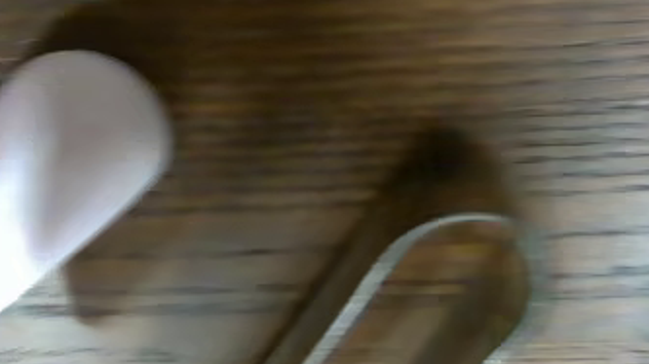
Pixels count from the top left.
3D distance between the surface at (x=585, y=283) and the surface at (x=558, y=55): 4 cm
depth at the surface at (x=558, y=55): 8 cm
estimated depth of the surface at (x=585, y=283): 10 cm
the surface at (x=47, y=4) / the surface at (x=275, y=339) distance: 6 cm
